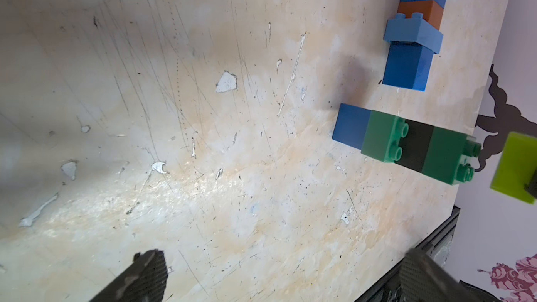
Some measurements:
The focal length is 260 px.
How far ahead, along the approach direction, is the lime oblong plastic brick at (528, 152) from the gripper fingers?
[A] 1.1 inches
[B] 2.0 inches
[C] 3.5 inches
[B]
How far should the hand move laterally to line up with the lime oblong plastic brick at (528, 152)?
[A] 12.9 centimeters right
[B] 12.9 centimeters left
[A]
